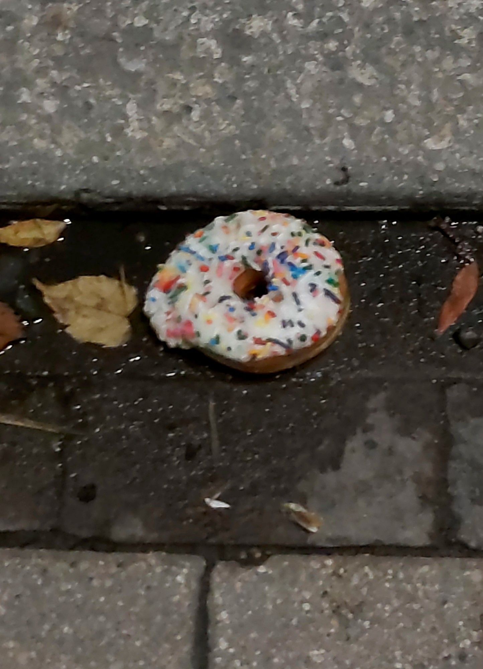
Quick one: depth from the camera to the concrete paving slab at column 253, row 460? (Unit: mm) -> 507 millimeters
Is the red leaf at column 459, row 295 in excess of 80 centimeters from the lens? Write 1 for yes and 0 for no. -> 0
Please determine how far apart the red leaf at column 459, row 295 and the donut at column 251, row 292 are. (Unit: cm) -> 10.1 centimeters
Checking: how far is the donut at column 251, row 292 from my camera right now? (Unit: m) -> 0.520 meters
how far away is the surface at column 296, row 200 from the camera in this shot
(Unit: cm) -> 53.3 centimeters
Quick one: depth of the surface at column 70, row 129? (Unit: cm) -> 52.7 centimeters
